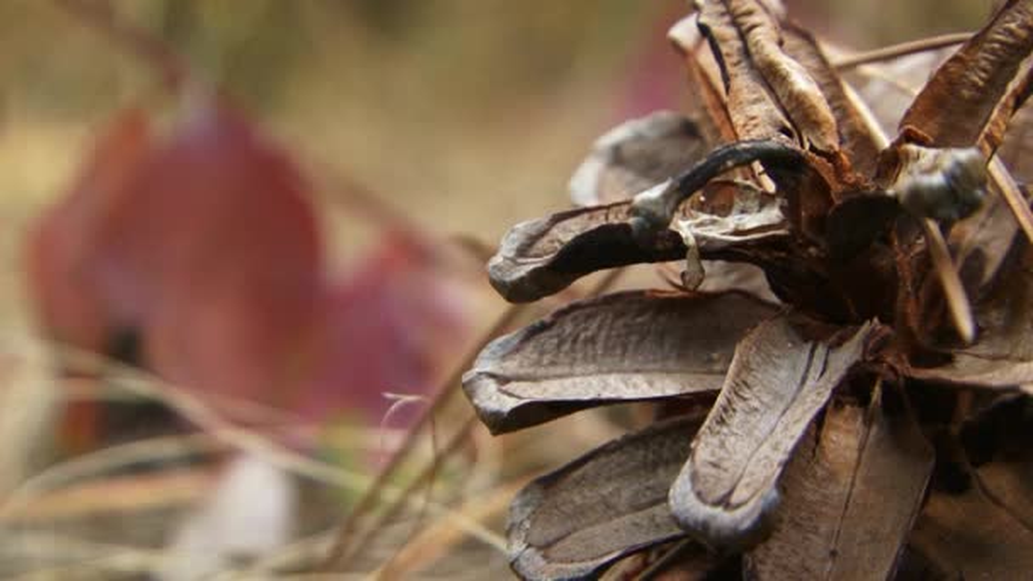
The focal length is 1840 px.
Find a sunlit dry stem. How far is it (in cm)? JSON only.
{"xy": [412, 439], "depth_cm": 12.7}
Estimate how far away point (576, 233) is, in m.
0.10
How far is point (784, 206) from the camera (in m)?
0.10
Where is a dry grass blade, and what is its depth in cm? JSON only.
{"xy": [252, 437], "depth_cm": 17.6}
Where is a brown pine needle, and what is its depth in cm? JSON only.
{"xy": [901, 50], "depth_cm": 11.7}
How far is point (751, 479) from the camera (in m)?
0.09
